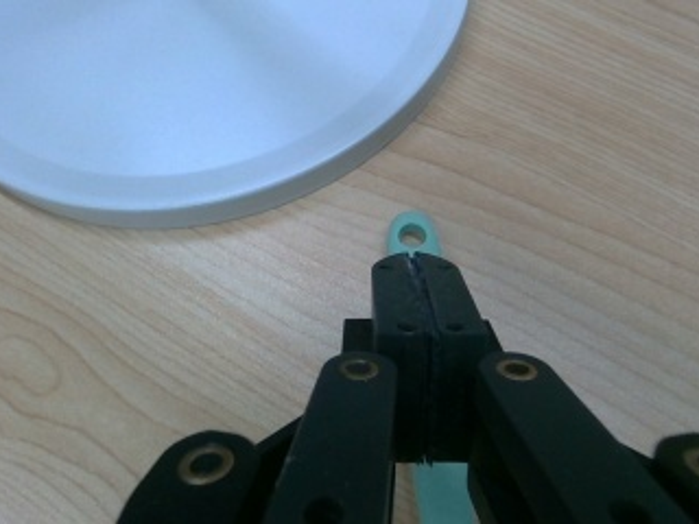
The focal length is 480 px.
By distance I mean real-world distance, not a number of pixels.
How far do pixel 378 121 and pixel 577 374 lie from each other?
0.308 ft

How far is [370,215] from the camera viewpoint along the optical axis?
0.485 ft

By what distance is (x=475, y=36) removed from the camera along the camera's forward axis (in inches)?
6.66

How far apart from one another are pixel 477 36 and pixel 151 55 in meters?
0.114

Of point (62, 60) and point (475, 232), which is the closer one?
point (475, 232)

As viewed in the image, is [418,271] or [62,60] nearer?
[418,271]

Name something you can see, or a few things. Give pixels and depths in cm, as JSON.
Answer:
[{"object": "thin flat teal strip", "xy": [411, 234], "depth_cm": 14.4}]

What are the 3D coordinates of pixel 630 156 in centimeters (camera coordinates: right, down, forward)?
(9.0, -3.4, 14.7)

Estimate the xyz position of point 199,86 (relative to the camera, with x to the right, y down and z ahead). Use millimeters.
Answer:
(-49, -58, 159)

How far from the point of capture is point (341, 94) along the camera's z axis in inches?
6.03

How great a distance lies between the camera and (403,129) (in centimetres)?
15.7

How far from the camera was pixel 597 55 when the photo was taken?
16.2cm

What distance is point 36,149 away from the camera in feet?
0.507

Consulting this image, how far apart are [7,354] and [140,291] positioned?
0.041m

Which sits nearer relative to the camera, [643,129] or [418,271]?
[418,271]

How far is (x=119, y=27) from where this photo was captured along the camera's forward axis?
170mm

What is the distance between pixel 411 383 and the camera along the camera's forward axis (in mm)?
79

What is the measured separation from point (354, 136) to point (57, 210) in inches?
3.83
